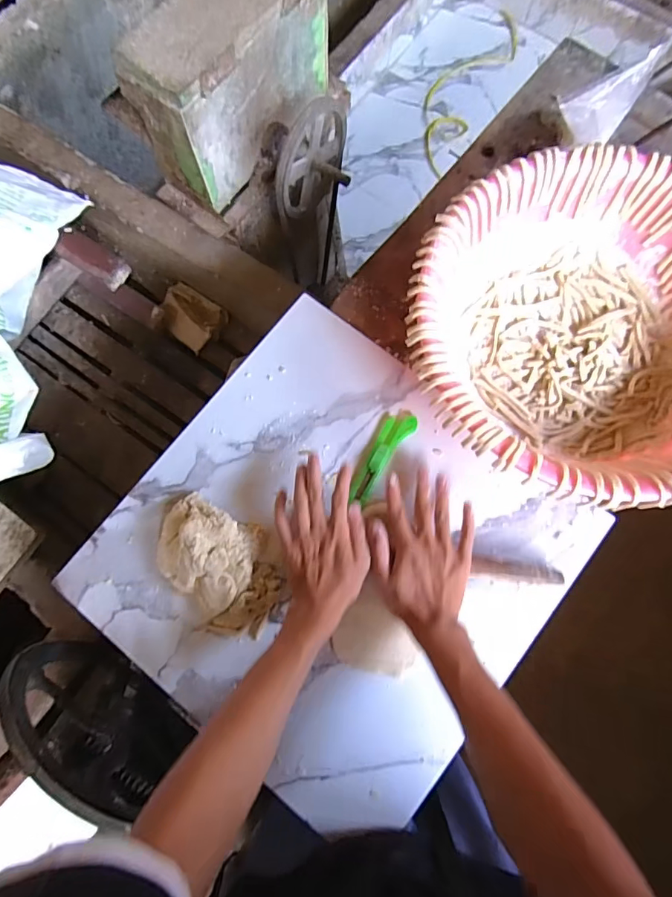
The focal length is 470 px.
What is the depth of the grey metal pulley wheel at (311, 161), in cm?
85.0
